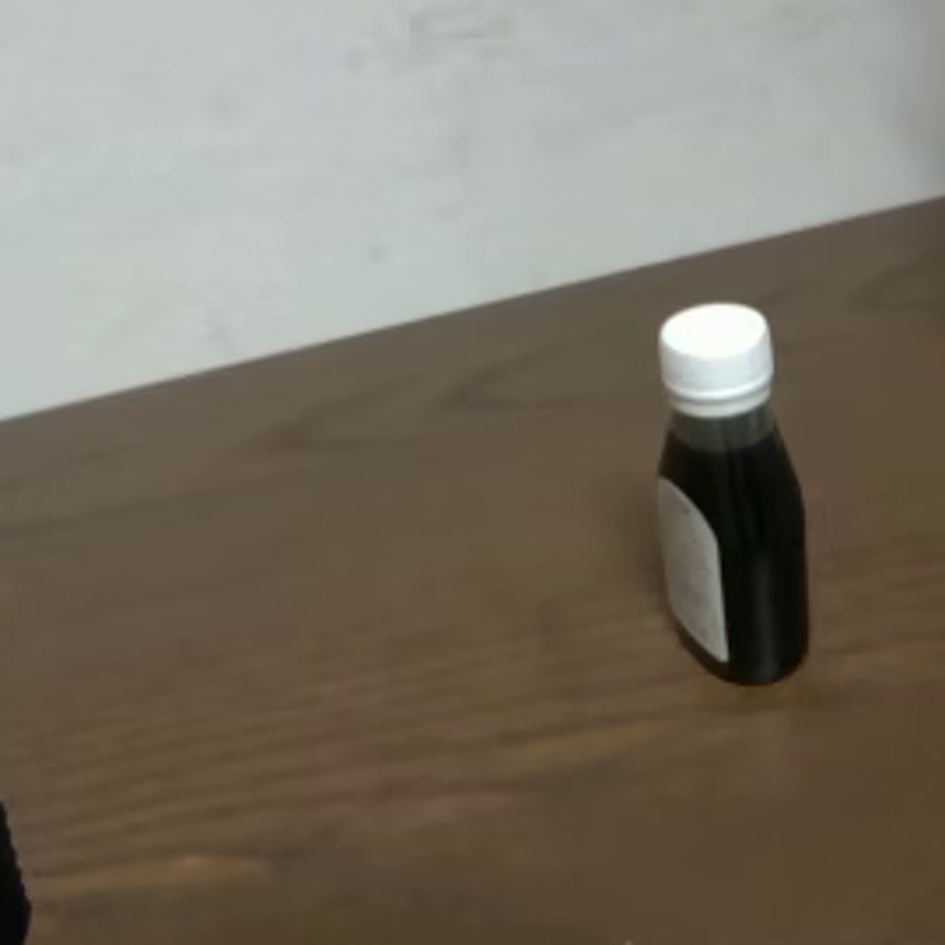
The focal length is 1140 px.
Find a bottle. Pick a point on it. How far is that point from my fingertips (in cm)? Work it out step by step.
Where the fingertips would meet: pixel (518, 848), depth ~ 9.5 cm
Bottle: pixel (736, 554), depth ~ 31.9 cm
Ahead = object depth - fingertip depth = 31.9 - 9.5 = 22.4 cm
Right of the fingertips ~ 5.9 cm
Down from the fingertips ~ -0.3 cm
Total distance = sqrt(ahead**2 + right**2 + down**2) = sqrt(22.4**2 + 5.9**2 + (-0.3)**2) = 23.2 cm
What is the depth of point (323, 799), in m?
0.335
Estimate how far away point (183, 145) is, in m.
0.554
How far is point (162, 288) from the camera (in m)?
0.587
